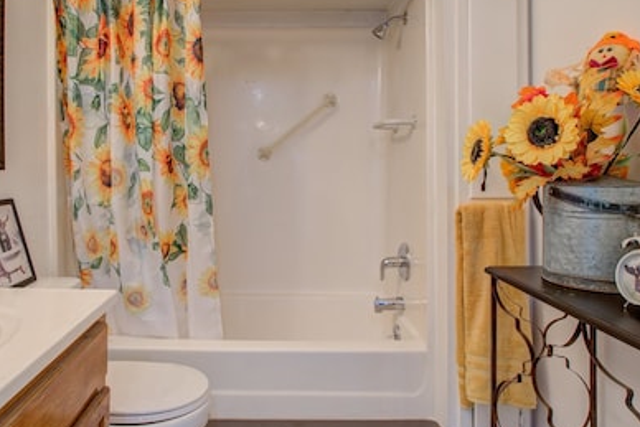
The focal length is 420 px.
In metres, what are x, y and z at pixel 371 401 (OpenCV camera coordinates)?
(0.18, 0.69, 1.70)

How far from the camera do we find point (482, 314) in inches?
60.0

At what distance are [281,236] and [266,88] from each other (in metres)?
0.88

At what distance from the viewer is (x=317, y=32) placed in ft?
7.68

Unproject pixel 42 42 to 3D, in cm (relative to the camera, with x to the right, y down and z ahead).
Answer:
(-105, -65, 141)

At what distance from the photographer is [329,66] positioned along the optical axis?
7.86 ft

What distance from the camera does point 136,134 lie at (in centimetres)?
152

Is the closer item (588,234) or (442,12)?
(588,234)

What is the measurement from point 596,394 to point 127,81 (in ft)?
5.90

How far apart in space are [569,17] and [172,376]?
1689 millimetres

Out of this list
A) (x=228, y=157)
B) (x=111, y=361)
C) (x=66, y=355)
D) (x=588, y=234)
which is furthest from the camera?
(x=228, y=157)

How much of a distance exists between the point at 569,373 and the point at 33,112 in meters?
2.03

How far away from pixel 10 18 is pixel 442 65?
1526 millimetres

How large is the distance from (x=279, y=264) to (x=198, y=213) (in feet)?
3.20

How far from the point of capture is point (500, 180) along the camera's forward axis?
5.16ft

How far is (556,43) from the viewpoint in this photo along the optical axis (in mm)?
1436

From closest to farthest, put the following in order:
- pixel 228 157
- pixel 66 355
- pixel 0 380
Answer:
1. pixel 0 380
2. pixel 66 355
3. pixel 228 157

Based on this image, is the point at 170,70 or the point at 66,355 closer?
the point at 66,355

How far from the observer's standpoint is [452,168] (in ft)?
5.21

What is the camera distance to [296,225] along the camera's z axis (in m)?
2.51

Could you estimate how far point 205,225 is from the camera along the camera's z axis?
1614 millimetres

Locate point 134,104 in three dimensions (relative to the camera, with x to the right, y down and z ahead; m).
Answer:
(-0.72, -0.42, 1.51)

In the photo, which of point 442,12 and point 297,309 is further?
point 297,309
